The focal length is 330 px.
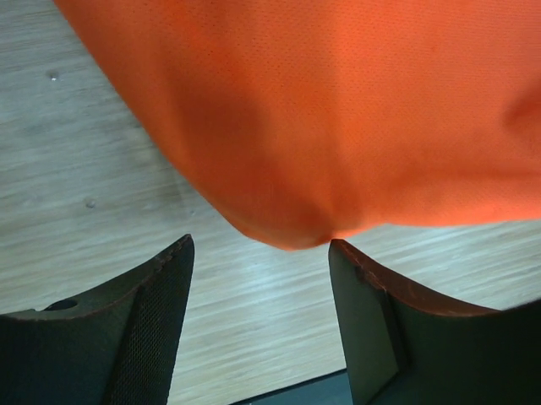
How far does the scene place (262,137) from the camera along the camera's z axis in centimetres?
13.8

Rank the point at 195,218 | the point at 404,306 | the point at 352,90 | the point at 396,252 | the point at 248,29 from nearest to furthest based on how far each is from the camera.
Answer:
the point at 404,306 → the point at 248,29 → the point at 352,90 → the point at 195,218 → the point at 396,252

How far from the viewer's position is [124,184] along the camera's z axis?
145 mm

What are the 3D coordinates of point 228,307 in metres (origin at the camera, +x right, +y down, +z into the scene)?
(-0.026, 0.064, 0.205)

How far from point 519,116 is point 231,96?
0.453 ft

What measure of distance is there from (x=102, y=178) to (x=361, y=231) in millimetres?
131

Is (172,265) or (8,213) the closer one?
(172,265)

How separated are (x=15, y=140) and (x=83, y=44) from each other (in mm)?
46

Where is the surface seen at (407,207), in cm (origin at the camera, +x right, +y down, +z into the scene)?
(7.0, 0.1, 17.1)

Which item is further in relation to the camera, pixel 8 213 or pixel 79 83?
pixel 8 213

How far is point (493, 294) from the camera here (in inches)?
10.76

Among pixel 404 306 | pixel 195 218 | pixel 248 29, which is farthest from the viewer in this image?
pixel 195 218

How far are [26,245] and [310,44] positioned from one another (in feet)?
0.494

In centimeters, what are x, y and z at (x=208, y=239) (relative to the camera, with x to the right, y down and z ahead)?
(-3.3, 1.8, 17.2)

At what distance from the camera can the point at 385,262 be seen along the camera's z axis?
216mm

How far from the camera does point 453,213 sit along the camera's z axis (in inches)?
6.90

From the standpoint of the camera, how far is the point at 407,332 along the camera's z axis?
0.229 ft

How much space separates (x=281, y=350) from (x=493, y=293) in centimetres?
18.2

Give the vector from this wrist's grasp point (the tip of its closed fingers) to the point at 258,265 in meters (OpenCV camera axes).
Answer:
(-0.004, 0.017, 0.042)

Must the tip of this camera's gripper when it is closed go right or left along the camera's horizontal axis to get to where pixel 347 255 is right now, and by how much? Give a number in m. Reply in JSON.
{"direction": "right", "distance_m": 0.031}

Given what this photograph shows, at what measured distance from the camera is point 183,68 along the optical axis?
0.385 feet

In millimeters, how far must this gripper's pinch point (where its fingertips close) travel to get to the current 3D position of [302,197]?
29

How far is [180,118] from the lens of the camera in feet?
0.419

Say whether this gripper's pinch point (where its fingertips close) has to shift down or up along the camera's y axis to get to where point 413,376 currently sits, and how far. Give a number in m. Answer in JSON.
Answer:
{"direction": "down", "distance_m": 0.018}

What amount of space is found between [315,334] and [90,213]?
17.6 cm

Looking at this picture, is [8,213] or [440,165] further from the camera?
[440,165]

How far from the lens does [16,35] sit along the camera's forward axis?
0.107 m
